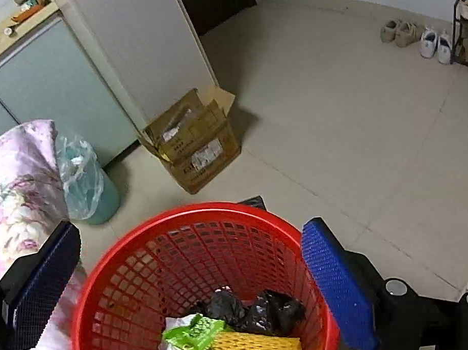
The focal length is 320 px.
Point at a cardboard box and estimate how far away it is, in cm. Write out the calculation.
Position in the image: (192, 137)
Edge pixels: (164, 166), (231, 105)
Size in pixels = sqrt((231 - 164)^2 + (166 - 105)^2) = 91 px
Actual size: about 31.1 cm
Depth = focal length * actual size / size in pixels = 320 * 31.1 / 91 = 109.4 cm
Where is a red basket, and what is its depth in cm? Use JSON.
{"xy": [186, 252], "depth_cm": 28.4}
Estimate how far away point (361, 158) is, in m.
0.954
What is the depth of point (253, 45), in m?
1.735
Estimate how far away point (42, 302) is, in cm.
7.7
